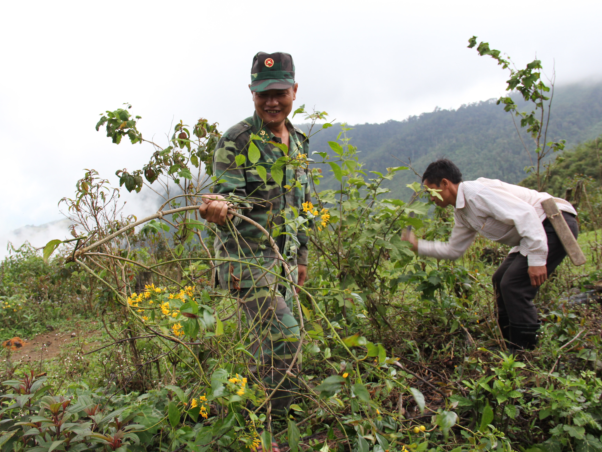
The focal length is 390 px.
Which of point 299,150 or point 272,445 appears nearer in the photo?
point 272,445

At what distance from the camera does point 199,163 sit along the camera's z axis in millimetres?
3037

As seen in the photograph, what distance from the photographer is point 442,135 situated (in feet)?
157

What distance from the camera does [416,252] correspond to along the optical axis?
267cm

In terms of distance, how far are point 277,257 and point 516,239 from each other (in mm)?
1862

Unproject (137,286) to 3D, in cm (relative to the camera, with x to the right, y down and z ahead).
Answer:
(-146, 54, 344)

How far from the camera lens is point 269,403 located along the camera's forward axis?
3.68 ft

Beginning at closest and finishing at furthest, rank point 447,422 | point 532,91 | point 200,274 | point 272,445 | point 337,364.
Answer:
point 447,422 < point 272,445 < point 337,364 < point 200,274 < point 532,91

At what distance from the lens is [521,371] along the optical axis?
199cm

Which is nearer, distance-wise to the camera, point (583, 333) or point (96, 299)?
point (583, 333)

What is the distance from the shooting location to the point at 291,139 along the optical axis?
230cm

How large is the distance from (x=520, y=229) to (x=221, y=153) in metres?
1.82

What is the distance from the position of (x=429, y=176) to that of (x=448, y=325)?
3.35ft

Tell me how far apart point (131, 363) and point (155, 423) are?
4.22 feet

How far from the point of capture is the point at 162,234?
4.50m

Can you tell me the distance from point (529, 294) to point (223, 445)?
6.90 feet

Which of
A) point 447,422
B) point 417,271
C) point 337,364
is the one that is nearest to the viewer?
point 447,422

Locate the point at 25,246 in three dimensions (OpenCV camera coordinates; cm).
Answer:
(-458, 35, 636)

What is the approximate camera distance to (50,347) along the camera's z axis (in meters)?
4.15

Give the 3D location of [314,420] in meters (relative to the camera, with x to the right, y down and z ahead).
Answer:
(0.06, 0.88, 1.76)

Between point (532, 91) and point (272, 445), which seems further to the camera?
point (532, 91)

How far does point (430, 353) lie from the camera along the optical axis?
105 inches

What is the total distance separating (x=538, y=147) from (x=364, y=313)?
2653 mm
